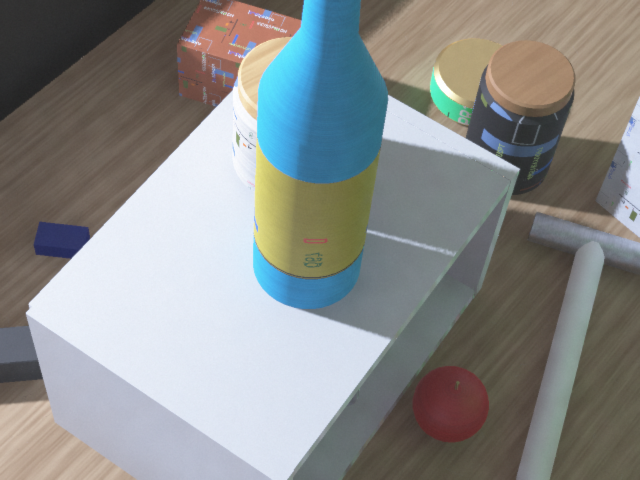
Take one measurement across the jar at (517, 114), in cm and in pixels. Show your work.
True span ≈ 7.9 cm
Opposite edges: (475, 99), (562, 131)
Span in the image = √((562 - 475)² + (131 - 99)²) = 93 px
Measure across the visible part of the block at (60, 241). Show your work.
True span ≈ 2.7 cm
Opposite edges: (59, 256), (63, 224)
Span in the image = √((63 - 59)² + (256 - 224)²) = 32 px
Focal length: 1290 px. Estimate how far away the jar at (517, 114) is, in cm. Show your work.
Distance = focal length × true span / span in the image = 1290 × 7.9 / 93 = 109.6 cm
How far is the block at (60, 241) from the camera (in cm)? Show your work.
Distance = focal length × true span / span in the image = 1290 × 2.7 / 32 = 108.8 cm
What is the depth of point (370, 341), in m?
0.88
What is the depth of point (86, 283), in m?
0.89
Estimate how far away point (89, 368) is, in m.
0.87
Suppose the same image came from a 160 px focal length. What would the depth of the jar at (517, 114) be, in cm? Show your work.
Distance = focal length × true span / span in the image = 160 × 7.9 / 93 = 13.6 cm
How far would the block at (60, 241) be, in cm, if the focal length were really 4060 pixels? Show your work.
Distance = focal length × true span / span in the image = 4060 × 2.7 / 32 = 342.6 cm
